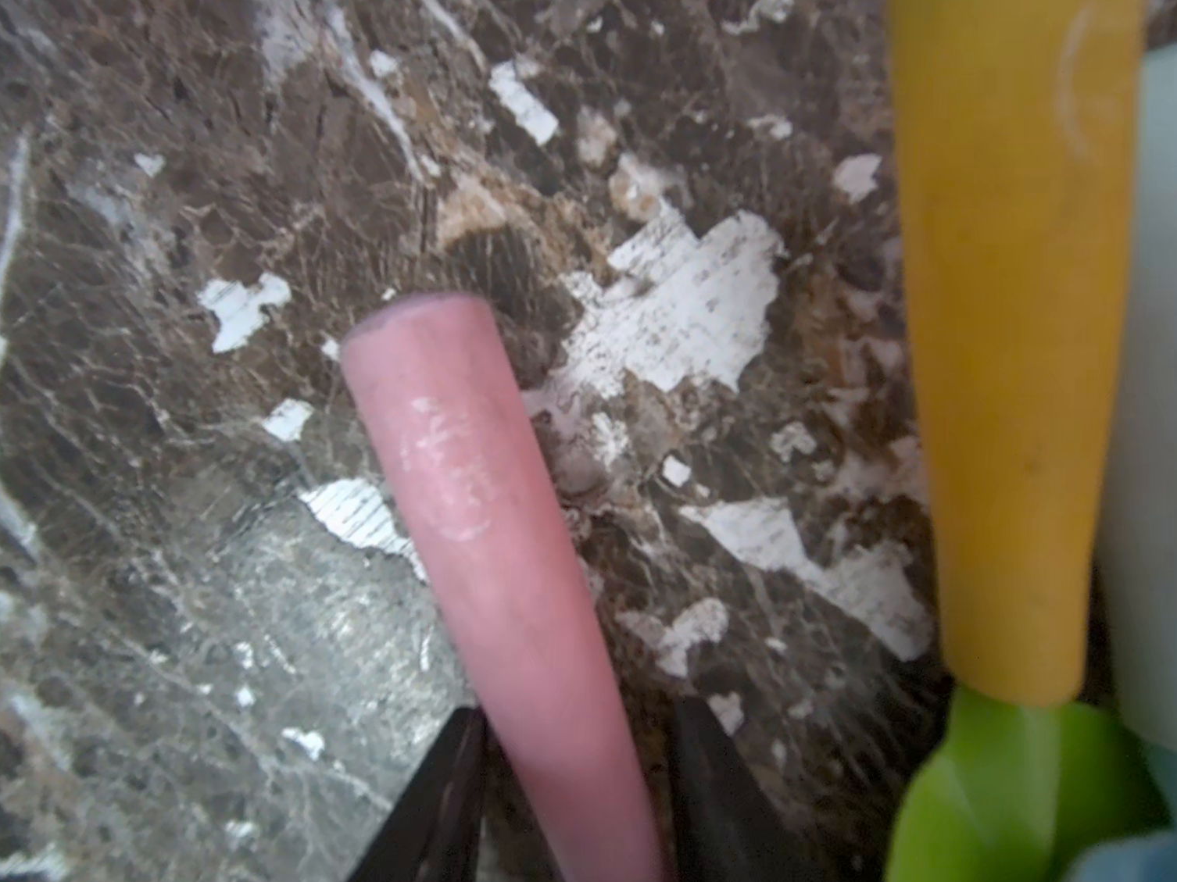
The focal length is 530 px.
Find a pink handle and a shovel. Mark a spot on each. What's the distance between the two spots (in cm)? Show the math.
Pink handle: at (430, 380), depth ≈ 7.3 cm
Shovel: at (1014, 44), depth ≈ 5.8 cm
Offset across the image ≈ 7.6 cm
Depth offset = 7.3 - 5.8 = 1.5 cm
Straight-line distance = √(offset across the image² + depth offset²) = √(7.6² + 1.5²) = 7.7 cm
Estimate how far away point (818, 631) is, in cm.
9.8
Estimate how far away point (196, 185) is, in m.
0.109
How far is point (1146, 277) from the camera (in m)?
0.080
